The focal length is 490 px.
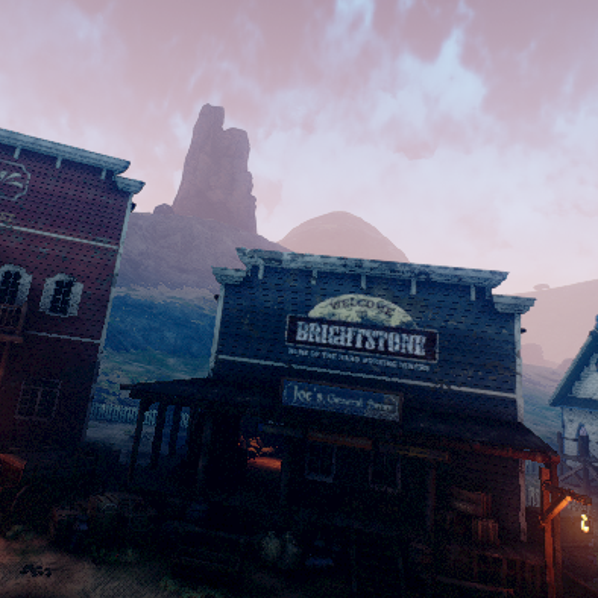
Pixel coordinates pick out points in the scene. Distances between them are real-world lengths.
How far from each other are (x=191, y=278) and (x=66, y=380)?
2333 inches

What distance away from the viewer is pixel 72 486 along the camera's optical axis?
565 inches

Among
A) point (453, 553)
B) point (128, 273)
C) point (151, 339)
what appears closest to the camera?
point (453, 553)

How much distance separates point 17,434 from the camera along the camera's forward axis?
18.1m

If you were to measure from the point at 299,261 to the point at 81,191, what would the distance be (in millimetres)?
10095

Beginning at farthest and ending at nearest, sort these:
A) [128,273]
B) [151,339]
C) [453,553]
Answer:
[128,273] → [151,339] → [453,553]

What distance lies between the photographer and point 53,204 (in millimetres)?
18973

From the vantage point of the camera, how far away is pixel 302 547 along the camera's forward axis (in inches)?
576

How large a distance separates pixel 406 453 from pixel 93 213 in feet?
49.0

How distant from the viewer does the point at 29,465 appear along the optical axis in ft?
43.0

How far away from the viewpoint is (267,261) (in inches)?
694

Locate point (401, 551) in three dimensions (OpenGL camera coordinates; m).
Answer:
(2.59, -6.61, -14.69)

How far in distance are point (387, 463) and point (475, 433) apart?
9391mm

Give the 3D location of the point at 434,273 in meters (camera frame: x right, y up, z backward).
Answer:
(4.53, 0.98, -17.41)

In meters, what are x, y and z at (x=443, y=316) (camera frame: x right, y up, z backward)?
(4.75, -0.45, -17.40)

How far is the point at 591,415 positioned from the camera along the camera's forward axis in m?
37.6

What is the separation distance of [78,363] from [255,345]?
7.63 meters

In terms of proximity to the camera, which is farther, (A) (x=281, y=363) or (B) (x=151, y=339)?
(B) (x=151, y=339)

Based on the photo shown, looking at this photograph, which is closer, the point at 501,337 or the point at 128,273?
the point at 501,337

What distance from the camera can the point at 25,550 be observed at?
11838 mm

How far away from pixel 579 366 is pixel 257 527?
1234 inches

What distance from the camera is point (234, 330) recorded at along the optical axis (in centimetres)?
1751

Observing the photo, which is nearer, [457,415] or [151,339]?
[457,415]
